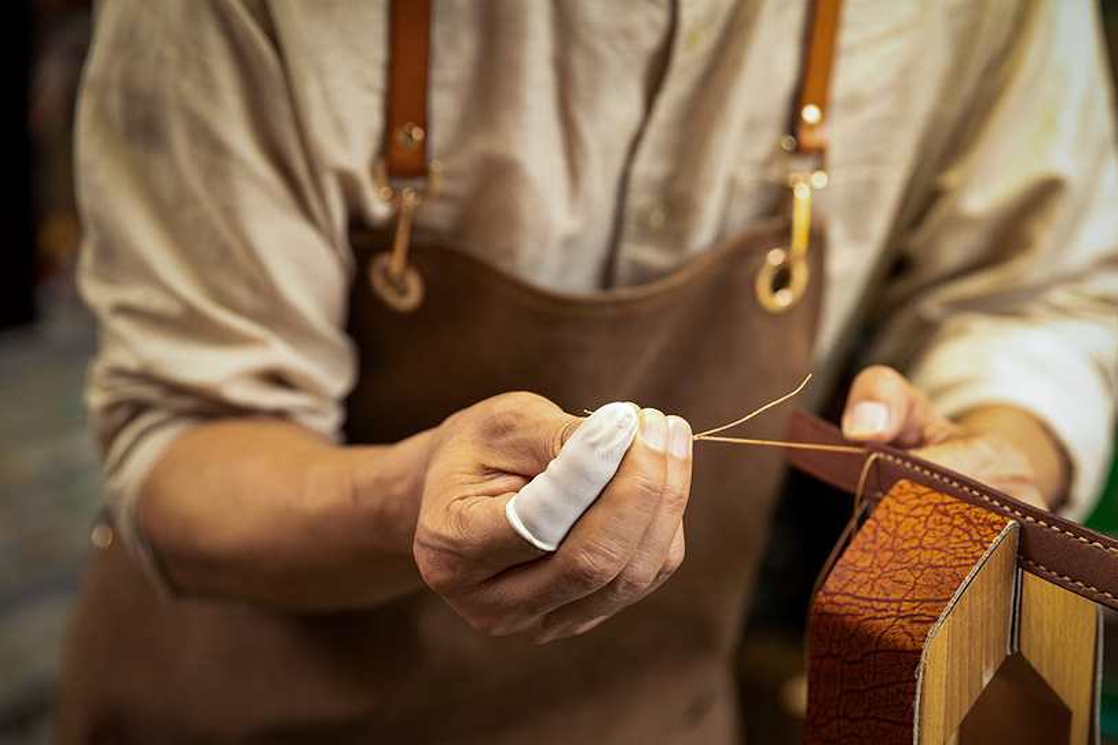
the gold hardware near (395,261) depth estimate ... 57.7 cm.
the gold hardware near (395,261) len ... 7.5 cm.
